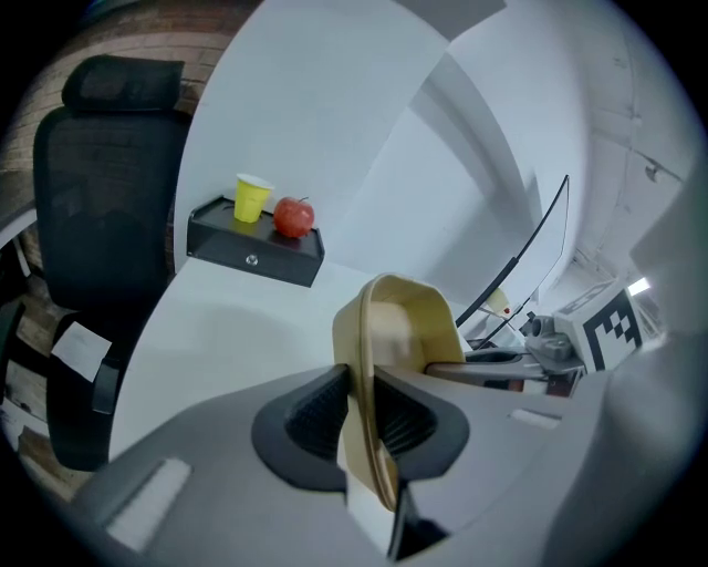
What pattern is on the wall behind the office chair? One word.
Brick

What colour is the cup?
Bright yellow

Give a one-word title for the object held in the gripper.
Container

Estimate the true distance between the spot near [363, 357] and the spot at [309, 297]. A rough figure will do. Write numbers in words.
Two hundred forty-two millimetres.

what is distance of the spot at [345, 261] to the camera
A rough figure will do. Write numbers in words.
Seven hundred forty millimetres.

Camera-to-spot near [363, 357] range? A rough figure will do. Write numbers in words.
Ninety-six millimetres.

